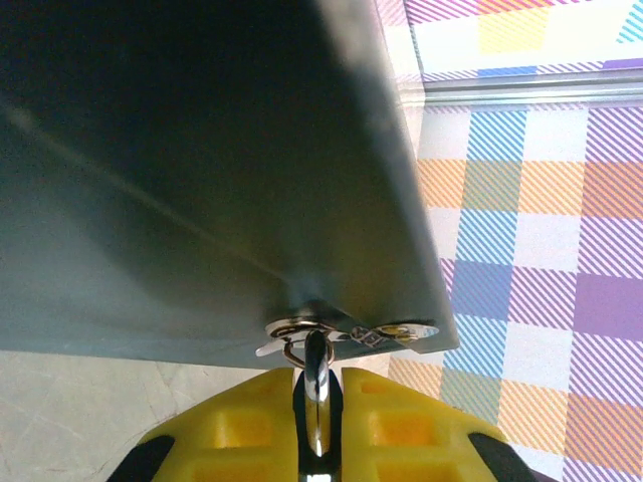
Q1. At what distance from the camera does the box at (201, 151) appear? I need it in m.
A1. About 0.045 m from the camera.

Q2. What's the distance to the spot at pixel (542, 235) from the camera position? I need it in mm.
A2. That's 618 mm.

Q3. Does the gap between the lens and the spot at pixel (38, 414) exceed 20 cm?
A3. No.

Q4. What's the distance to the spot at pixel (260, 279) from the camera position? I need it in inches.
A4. Its depth is about 3.1 in.

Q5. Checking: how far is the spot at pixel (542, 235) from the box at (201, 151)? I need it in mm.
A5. Around 683 mm.

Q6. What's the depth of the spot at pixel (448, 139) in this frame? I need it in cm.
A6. It's 70.2 cm away.

